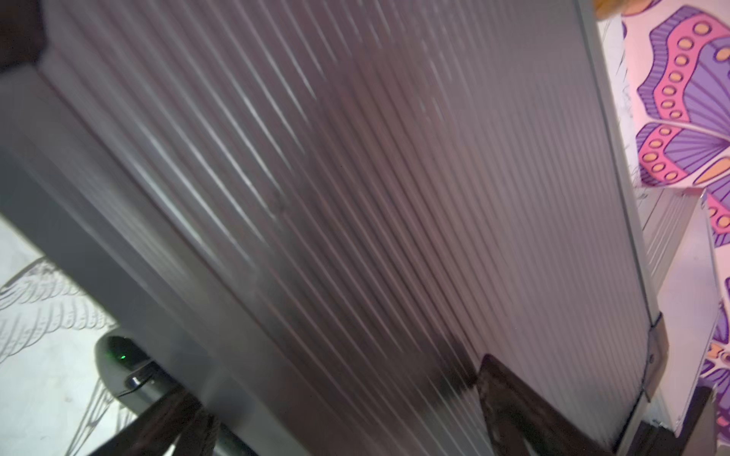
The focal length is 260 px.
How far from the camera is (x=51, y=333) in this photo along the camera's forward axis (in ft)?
0.381

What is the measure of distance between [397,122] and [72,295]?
16.1 cm

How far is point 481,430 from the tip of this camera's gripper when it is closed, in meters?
0.068

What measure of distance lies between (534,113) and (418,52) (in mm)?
65

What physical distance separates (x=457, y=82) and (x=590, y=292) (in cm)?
14.0

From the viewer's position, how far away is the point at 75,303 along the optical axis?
4.68 inches

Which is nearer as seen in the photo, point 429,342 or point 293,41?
point 293,41

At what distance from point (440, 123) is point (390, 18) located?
3.2 cm

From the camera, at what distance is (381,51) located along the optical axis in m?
0.073

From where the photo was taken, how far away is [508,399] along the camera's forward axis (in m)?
0.076

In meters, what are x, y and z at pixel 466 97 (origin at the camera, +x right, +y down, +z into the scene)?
(0.039, -0.041, 0.089)

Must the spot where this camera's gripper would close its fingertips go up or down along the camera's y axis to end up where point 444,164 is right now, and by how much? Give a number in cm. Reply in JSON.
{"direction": "up", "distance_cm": 6.9}

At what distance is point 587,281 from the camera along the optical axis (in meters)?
0.141

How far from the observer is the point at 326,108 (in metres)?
0.068

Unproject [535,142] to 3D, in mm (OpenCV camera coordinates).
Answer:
(79, -33, 110)

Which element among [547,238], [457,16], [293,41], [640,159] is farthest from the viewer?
[640,159]

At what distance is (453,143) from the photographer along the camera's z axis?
0.088 metres

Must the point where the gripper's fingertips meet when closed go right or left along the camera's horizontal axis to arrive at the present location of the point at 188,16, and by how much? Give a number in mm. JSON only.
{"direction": "left", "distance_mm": 35}

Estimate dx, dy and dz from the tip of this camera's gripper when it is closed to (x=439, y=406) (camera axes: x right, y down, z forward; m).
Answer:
(0.034, 0.016, 0.004)

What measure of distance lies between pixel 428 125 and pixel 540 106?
66 millimetres

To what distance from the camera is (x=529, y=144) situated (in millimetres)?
108

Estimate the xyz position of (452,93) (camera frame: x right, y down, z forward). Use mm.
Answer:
(33, -41, 86)

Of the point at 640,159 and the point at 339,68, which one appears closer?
the point at 339,68

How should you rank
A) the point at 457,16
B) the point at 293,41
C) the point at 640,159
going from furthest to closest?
the point at 640,159 → the point at 457,16 → the point at 293,41

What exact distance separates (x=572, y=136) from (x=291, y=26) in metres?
0.136

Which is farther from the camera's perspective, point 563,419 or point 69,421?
point 69,421

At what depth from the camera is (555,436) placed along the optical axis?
0.197ft
